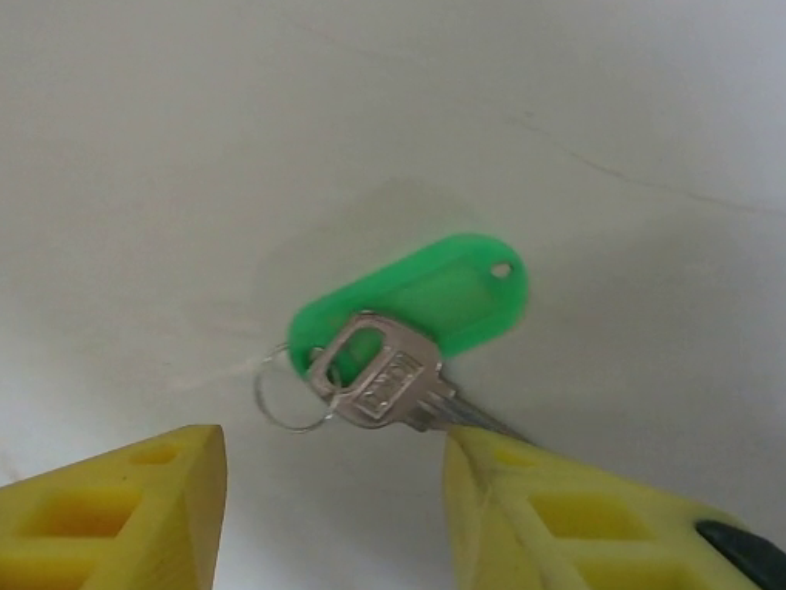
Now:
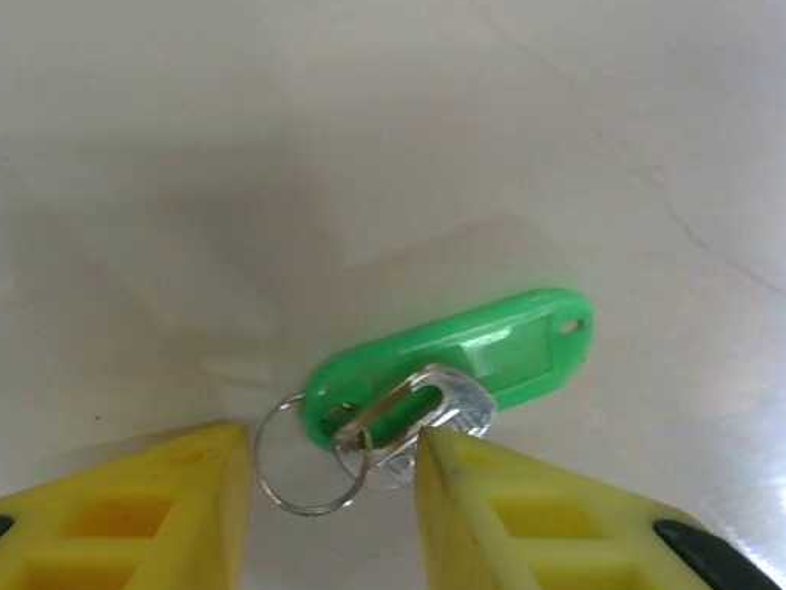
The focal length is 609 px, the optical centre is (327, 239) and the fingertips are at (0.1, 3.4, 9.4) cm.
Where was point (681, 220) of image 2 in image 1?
[577, 154]
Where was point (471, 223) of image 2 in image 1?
[373, 190]
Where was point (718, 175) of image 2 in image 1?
[597, 107]
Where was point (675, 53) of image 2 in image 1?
[497, 15]
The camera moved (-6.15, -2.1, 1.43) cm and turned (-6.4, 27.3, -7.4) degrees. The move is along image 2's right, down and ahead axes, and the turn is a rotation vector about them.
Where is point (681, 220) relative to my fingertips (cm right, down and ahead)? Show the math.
In image 1: (577, 154)
Lens distortion: small
Corrected for the turn = (577, 154) rotated by (6.4, -27.3, 7.4) degrees = (289, 105)
Parallax in x = 289 - 681 = -392 px
Pixels from centre = 289 - 327 = -38 px
Depth = (focal length * move right - pixels from centre * move ahead) / parallax = (609 * (-6.15) - (-38) * 1.43) / (-392) = (-3745.35 - (-54.34)) / (-392) = -3691.01 / (-392) = 9.4 cm
Right of the camera = (x - centre x) * depth / focal length = (681 - 327) * 9.4 / 609 = 5.5 cm
Down from the camera = (y - centre y) * depth / focal length = (220 - 239) * 9.4 / 609 = -0.3 cm
Offset = (right, down, depth) - fingertips = (5.5, -0.3, 9.4) - (0.1, 3.4, 9.4) = (5.4, -3.7, 0.0) cm
Would closing now pinch that exact spot? no
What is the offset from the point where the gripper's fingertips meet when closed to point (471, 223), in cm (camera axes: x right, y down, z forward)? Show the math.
In image 1: (373, 190)
Lens distortion: small
Corrected for the turn = (373, 190) rotated by (6.4, -27.3, 7.4) degrees = (79, 99)
Parallax in x = 79 - 471 = -392 px
Pixels from centre = 79 - 327 = -248 px
Depth = (focal length * move right - pixels from centre * move ahead) / parallax = (609 * (-6.15) - (-248) * 1.43) / (-392) = (-3745.35 - (-354.64)) / (-392) = -3390.71 / (-392) = 8.6 cm
Right of the camera = (x - centre x) * depth / focal length = (471 - 327) * 8.6 / 609 = 2.0 cm
Down from the camera = (y - centre y) * depth / focal length = (223 - 239) * 8.6 / 609 = -0.2 cm
Offset = (right, down, depth) - fingertips = (2.0, -0.2, 8.6) - (0.1, 3.4, 9.4) = (1.9, -3.6, -0.8) cm
Would closing now pinch that exact spot? no
